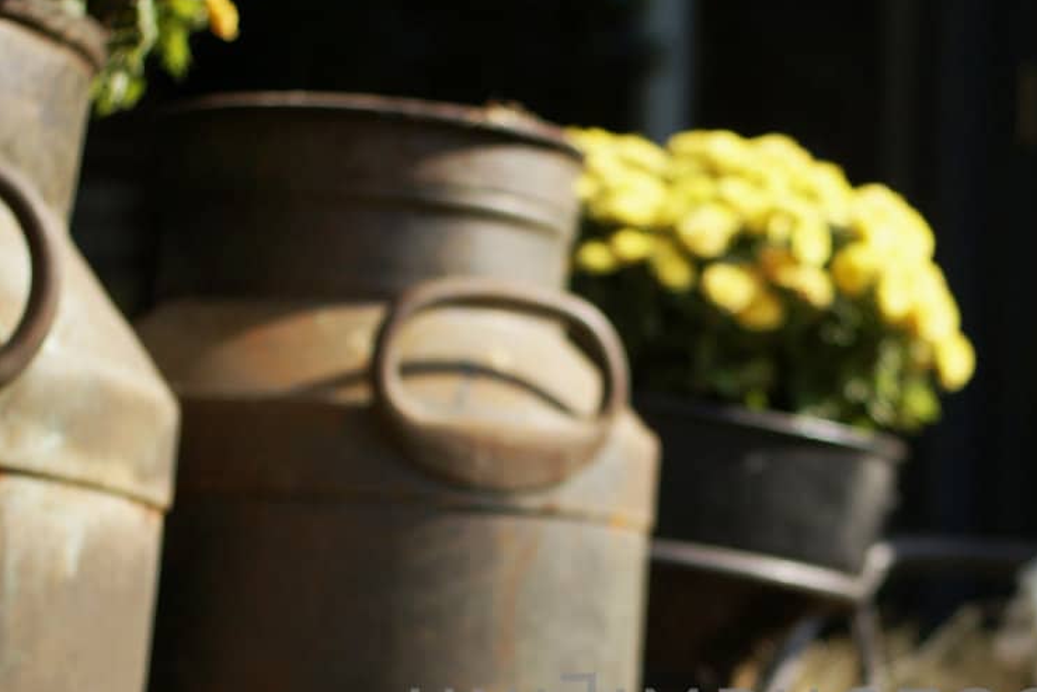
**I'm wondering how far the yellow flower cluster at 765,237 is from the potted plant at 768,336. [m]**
0.07 meters

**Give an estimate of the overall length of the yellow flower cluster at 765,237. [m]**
0.26 meters

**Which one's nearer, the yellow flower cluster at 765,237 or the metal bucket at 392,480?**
the metal bucket

